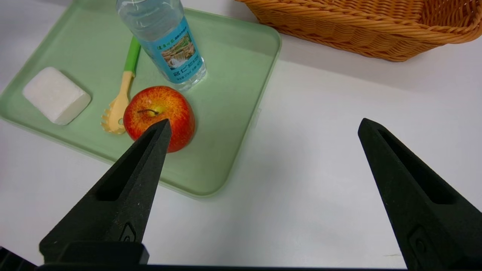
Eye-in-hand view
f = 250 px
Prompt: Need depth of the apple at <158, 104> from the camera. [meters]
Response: It's about 0.275 m away.

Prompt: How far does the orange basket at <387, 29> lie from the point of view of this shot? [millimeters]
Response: Roughly 260 mm.

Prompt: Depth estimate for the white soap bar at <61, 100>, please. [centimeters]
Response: 33.7 cm or so.

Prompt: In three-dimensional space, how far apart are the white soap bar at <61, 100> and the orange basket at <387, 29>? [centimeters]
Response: Roughly 42.0 cm in a straight line.

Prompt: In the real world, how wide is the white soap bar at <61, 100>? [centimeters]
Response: roughly 5.8 cm

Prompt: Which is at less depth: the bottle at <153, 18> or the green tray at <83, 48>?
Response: That's the bottle.

